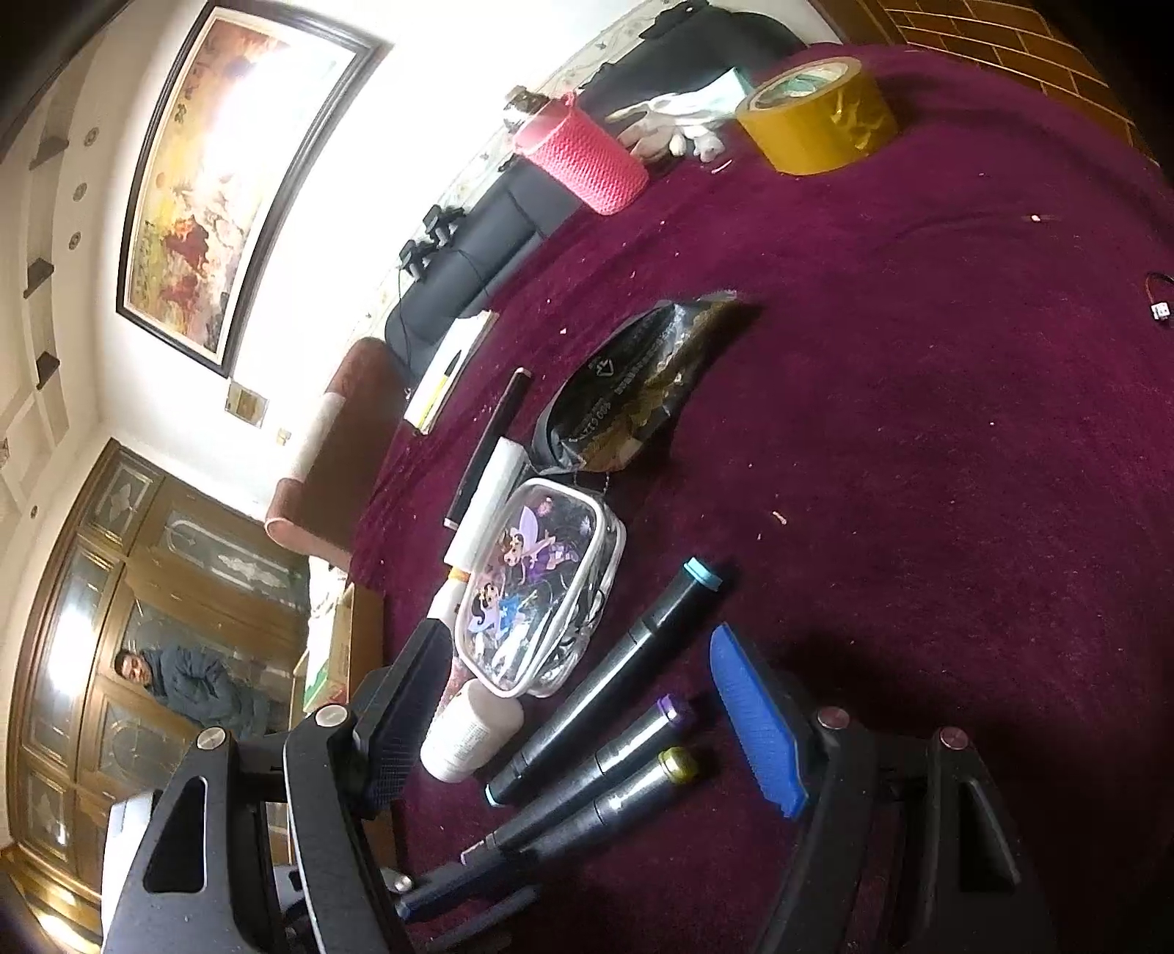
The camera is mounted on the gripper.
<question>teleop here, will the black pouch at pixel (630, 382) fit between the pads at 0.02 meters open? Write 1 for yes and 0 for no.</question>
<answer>0</answer>
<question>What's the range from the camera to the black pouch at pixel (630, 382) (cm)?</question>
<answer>20.7</answer>
